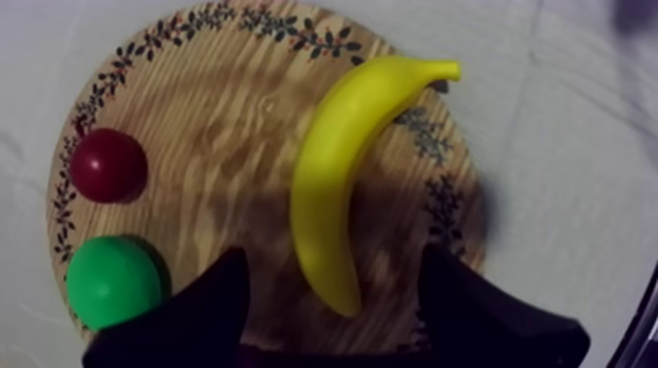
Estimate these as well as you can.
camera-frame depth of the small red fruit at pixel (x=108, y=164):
0.213 m
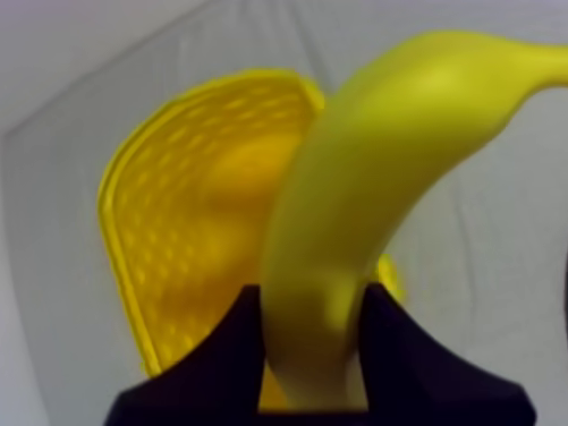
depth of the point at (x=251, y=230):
0.383 m
